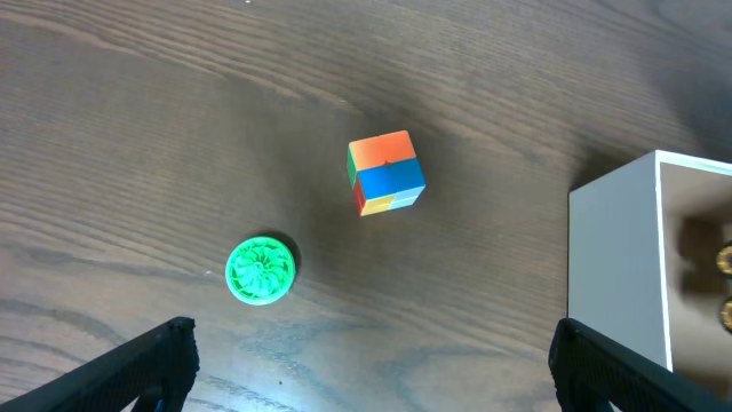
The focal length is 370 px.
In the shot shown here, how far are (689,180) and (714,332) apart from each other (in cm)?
15.8

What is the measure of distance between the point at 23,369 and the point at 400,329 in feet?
0.916

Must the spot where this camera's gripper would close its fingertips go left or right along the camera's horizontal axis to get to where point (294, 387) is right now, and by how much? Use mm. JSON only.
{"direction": "left", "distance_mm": 56}

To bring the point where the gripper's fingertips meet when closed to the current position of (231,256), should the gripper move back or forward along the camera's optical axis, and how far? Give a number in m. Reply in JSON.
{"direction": "forward", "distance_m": 0.187}

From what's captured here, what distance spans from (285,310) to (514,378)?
0.195 metres

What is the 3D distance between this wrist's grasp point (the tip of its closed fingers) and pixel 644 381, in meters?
0.058

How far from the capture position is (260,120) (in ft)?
1.117

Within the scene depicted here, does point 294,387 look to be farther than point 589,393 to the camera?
Yes

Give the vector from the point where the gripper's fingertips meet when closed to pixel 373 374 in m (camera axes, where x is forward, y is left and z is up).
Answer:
(0.197, -0.004, -0.099)

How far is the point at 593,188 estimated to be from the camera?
0.320m

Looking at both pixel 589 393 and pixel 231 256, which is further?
pixel 231 256

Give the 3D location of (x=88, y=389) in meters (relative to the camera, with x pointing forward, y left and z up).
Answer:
(0.061, 0.047, -0.030)

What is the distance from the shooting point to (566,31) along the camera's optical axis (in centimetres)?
41.1

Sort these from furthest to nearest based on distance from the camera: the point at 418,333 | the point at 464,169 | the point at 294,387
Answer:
the point at 464,169 > the point at 418,333 > the point at 294,387

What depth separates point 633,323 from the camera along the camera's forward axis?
9.83 inches

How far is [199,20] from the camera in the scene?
1.193ft

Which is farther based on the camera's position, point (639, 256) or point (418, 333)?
point (418, 333)

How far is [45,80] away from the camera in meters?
0.329

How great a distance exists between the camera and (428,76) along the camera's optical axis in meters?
0.374

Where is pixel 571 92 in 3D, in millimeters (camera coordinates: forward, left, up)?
(389, -213, 121)

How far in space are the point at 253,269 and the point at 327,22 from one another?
260 millimetres

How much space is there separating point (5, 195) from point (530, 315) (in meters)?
0.446

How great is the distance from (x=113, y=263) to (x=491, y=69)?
1.284 ft

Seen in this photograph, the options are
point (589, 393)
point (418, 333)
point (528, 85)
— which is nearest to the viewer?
point (589, 393)

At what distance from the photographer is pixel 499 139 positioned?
1.193ft

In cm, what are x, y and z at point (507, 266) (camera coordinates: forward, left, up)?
(32.9, -12.2, -5.3)

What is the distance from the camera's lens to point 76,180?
1.009 ft
